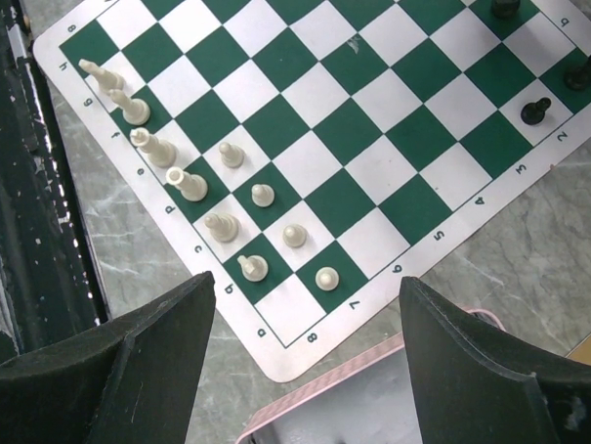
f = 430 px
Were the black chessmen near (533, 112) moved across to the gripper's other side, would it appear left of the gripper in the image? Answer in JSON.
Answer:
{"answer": "yes"}
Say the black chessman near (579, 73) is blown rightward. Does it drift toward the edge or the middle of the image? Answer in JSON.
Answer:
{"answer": "the edge"}
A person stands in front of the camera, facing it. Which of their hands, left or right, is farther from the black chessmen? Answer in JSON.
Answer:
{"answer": "right"}
